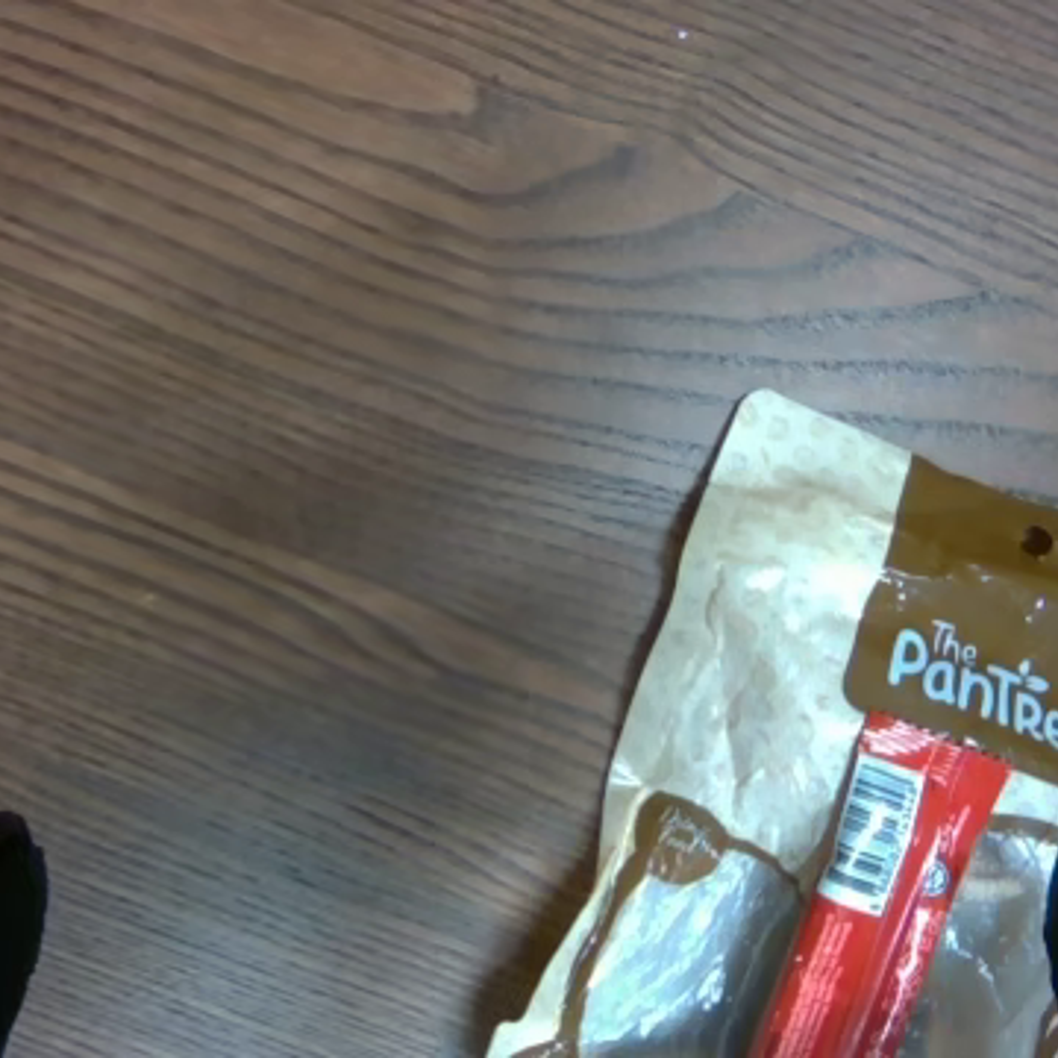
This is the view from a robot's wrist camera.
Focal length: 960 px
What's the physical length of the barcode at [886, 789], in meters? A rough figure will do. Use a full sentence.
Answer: In the real world, the longest dimension of the barcode at [886, 789] is about 0.03 meters.
